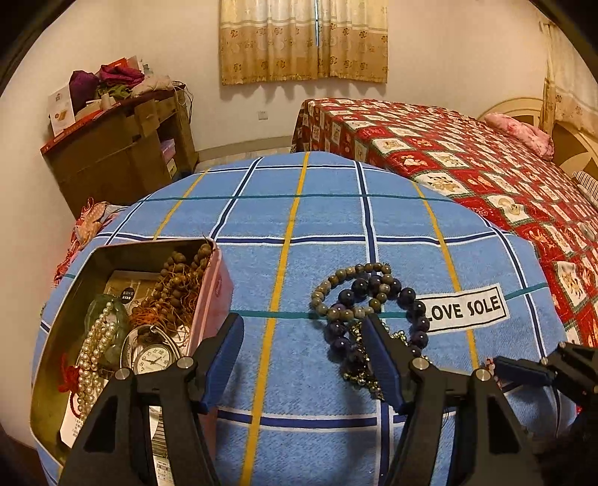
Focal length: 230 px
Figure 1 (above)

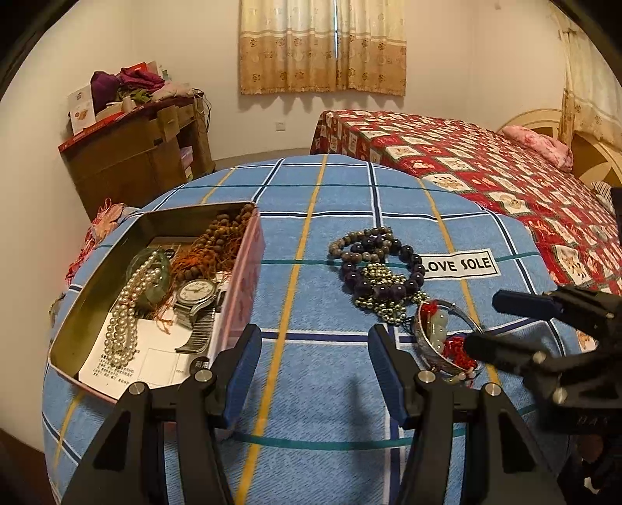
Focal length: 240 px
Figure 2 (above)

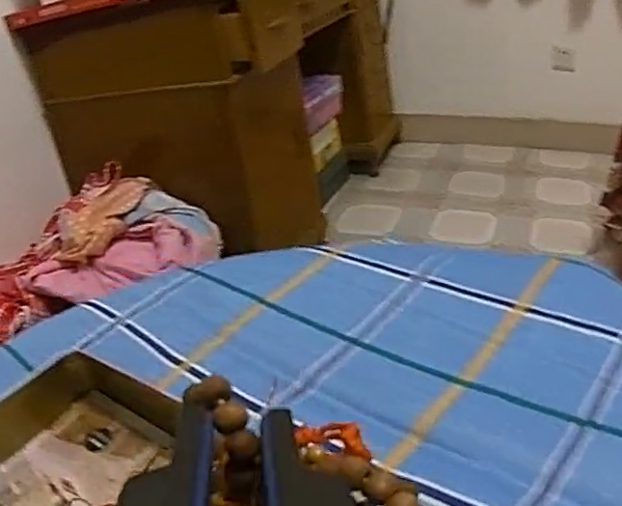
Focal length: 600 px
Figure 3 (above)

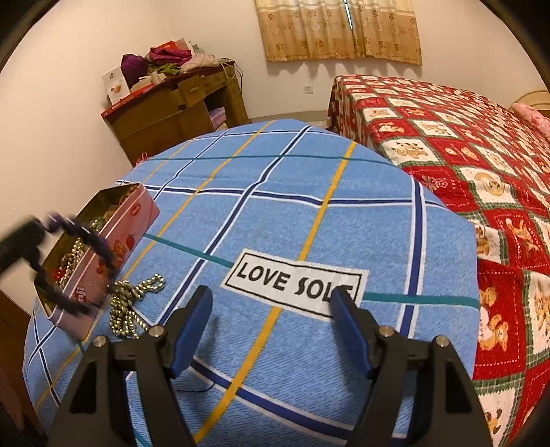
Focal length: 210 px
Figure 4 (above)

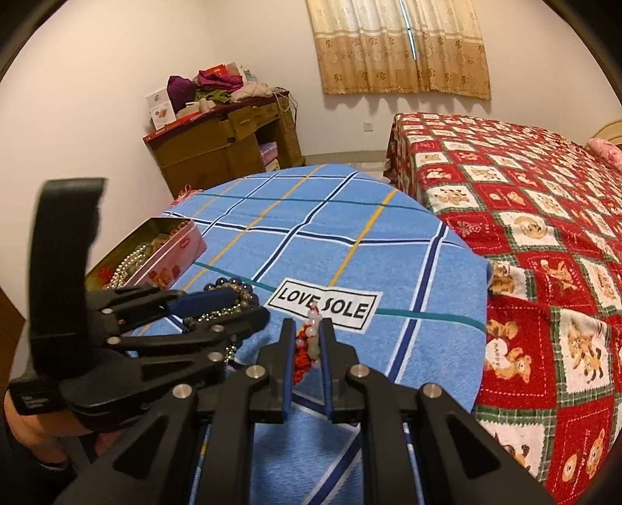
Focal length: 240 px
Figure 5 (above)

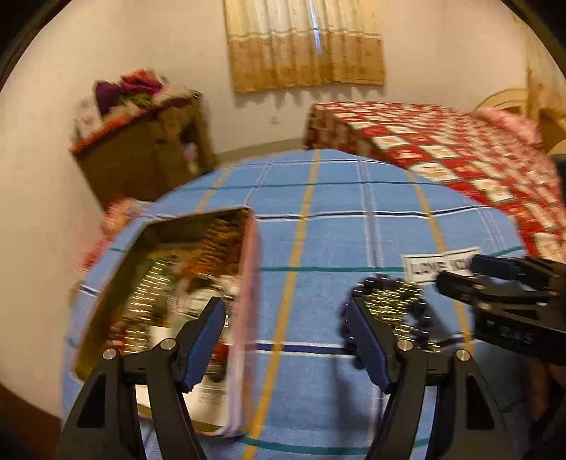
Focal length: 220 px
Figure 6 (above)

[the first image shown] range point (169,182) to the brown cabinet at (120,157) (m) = 0.43
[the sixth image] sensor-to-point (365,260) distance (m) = 0.20
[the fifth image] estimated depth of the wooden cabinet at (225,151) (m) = 1.10
